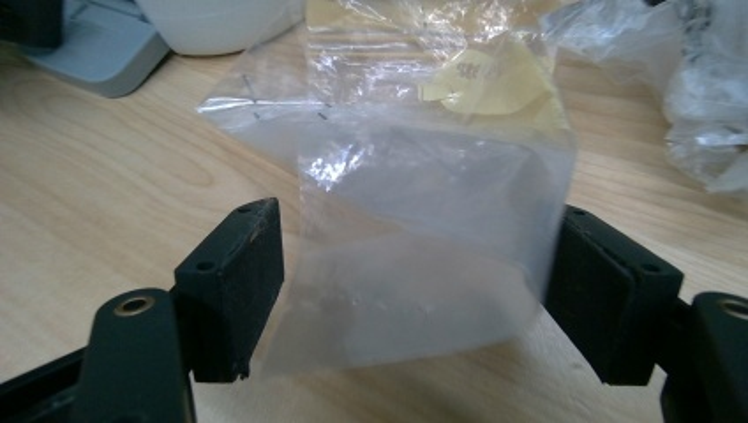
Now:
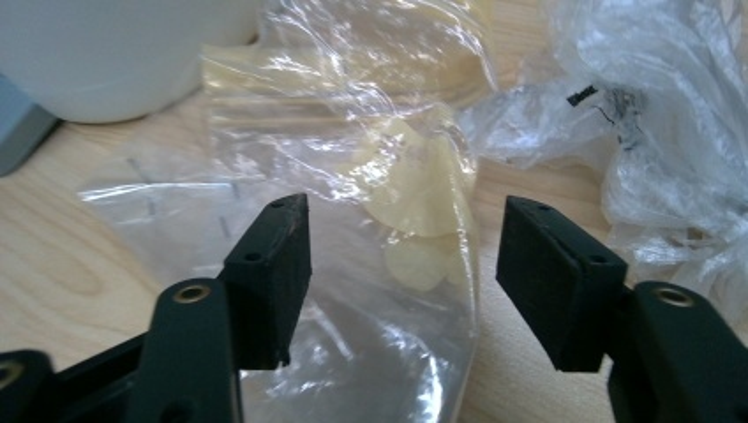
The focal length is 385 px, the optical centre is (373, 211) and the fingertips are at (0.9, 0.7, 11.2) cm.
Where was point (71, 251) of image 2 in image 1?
[186, 152]
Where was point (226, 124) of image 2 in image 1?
[321, 52]
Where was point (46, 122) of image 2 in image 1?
[162, 52]
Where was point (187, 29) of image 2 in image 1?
out of view
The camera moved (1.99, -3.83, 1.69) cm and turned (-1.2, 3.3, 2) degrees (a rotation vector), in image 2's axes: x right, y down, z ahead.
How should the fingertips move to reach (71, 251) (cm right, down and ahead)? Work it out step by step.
Match in image 1: (186, 152)
Lens distortion: small
Corrected for the turn = (186, 152) rotated by (1.2, -3.3, -2) degrees = (155, 149)
Shift in y = 149 − 251 = -102 px
Pixels from centre = 149 − 211 = -62 px
Depth = (focal length × move down − pixels from centre × move ahead) / shift = (385 × (-3.83) − (-62) × 1.69) / (-102) = (-1474.55 − (-104.78)) / (-102) = -1369.77 / (-102) = 13.4 cm
Right of the camera ≈ -10.7 cm
Down from the camera ≈ 1.4 cm
From the fingertips = (right, down, depth) − fingertips = (-10.7, 1.4, 13.4) − (0.9, 0.7, 11.2) = (-11.6, 0.7, 2.2) cm
Is that point where the fingertips would close? no
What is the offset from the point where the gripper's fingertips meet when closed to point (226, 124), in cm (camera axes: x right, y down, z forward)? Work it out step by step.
Match in image 1: (321, 52)
Lens distortion: small
Corrected for the turn = (321, 52) rotated by (1.2, -3.3, -2) degrees = (292, 43)
Shift in y = 43 − 124 = -81 px
Pixels from centre = 43 − 211 = -168 px
Depth = (focal length × move down − pixels from centre × move ahead) / shift = (385 × (-3.83) − (-168) × 1.69) / (-81) = (-1474.55 − (-283.92)) / (-81) = -1190.63 / (-81) = 14.7 cm
Right of the camera = (x − centre x) × depth / focal length = (226 − 373) × 14.7 / 385 = -5.6 cm
Down from the camera = (y − centre y) × depth / focal length = (124 − 211) × 14.7 / 385 = -3.3 cm
From the fingertips = (right, down, depth) − fingertips = (-5.6, -3.3, 14.7) − (0.9, 0.7, 11.2) = (-6.5, -4.0, 3.5) cm
Is that point where the fingertips would close? no
